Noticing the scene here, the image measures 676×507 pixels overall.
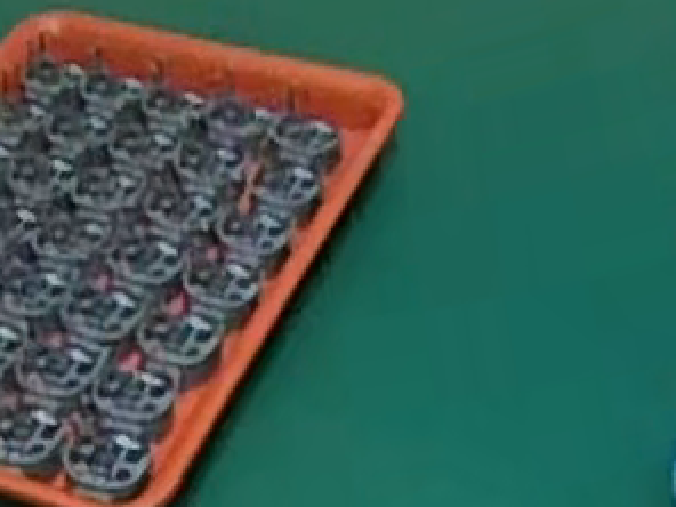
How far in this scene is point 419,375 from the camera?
0.536 metres

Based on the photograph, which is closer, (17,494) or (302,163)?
(17,494)

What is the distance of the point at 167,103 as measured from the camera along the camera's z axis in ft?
2.077

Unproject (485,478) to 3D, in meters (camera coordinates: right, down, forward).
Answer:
(0.043, 0.067, 0.519)

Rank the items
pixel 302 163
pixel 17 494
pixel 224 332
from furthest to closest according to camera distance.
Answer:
1. pixel 302 163
2. pixel 224 332
3. pixel 17 494

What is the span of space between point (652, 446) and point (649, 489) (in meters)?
0.014

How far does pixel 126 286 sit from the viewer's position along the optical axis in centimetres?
55.8

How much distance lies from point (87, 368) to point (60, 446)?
0.116ft

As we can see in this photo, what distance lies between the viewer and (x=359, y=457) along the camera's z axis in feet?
1.668

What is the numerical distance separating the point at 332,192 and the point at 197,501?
14.5 cm

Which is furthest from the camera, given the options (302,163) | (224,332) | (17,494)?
(302,163)

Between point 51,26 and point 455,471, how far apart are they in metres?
0.247

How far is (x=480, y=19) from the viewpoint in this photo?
2.863 ft

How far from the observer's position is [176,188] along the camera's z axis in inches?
23.66

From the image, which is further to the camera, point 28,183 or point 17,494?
point 28,183

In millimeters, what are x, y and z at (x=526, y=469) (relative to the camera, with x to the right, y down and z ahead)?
(55, 64, 521)

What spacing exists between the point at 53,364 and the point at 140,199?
3.44 inches

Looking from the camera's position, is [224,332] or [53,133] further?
[53,133]

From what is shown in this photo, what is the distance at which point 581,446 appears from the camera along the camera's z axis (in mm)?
532

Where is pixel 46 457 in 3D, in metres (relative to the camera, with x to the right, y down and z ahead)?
(-0.086, 0.061, 0.495)

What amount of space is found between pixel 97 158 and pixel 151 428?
13.4cm

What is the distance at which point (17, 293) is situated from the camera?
553mm

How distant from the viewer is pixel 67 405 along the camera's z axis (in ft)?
1.679
